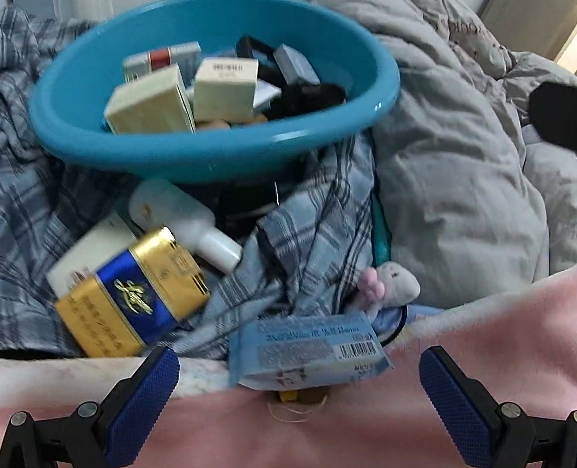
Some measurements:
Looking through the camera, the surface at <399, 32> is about 28 centimeters away.
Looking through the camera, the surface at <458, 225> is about 18 centimeters away.
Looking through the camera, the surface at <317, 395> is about 16 centimeters away.
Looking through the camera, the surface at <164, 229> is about 16 centimeters away.
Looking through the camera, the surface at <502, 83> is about 38 centimeters away.
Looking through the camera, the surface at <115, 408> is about 6 centimeters away.
